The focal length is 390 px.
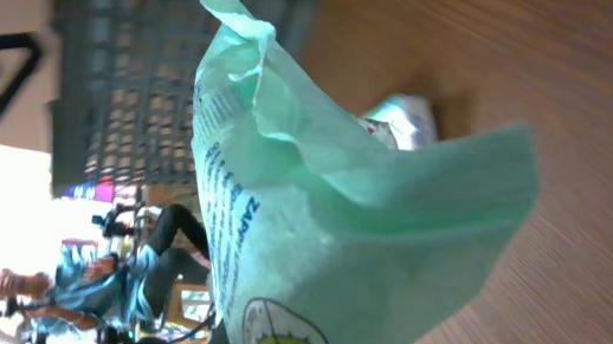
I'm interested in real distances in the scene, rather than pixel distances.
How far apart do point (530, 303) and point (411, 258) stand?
17.4 centimetres

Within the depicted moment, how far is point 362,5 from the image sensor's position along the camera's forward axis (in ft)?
1.205

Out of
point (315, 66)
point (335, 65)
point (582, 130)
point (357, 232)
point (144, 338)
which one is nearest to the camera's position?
point (357, 232)

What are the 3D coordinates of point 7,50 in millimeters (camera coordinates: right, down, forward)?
(-205, -84, 247)

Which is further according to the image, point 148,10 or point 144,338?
point 144,338

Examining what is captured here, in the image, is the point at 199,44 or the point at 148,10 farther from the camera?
the point at 199,44

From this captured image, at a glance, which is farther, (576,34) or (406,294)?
(576,34)

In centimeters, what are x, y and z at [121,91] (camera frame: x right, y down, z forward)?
(-22.7, -9.9, 45.5)

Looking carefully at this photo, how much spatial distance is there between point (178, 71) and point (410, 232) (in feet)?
1.491

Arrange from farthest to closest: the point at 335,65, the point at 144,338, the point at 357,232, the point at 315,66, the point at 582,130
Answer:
1. the point at 144,338
2. the point at 315,66
3. the point at 335,65
4. the point at 582,130
5. the point at 357,232

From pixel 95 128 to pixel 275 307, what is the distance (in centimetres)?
49.5

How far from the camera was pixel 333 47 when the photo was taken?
1.335 ft

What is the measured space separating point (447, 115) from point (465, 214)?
0.699 feet

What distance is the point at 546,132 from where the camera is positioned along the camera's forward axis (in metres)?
0.202

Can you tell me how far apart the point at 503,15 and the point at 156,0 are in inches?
13.42

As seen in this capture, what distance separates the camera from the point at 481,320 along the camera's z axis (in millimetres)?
221

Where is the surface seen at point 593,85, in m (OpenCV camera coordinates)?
(0.131, -0.040, 0.186)

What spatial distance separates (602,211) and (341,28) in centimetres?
29.0

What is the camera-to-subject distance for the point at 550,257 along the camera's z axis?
193 mm

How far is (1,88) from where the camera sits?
10.03 inches

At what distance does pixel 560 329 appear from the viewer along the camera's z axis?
0.607ft

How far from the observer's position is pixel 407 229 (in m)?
0.063

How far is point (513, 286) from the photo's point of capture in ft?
0.679
